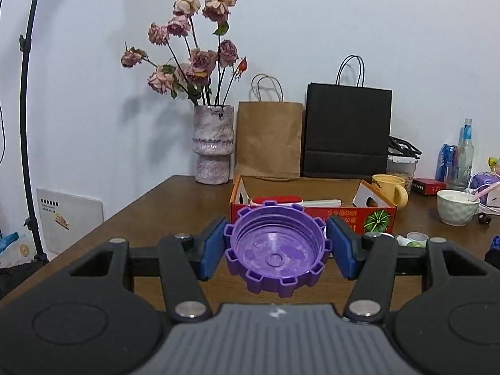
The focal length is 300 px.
**Question:** Suppose a depth-based mist overlay is applied to the picture. Which of the purple toothed cap at 279,249 or the vase would be hidden less by the mist?
a. the purple toothed cap
b. the vase
**Answer:** a

**Question:** Printing this photo line by line beginning at the top, would the purple toothed cap at 279,249 start printing earlier than the vase?
a. no
b. yes
**Answer:** a

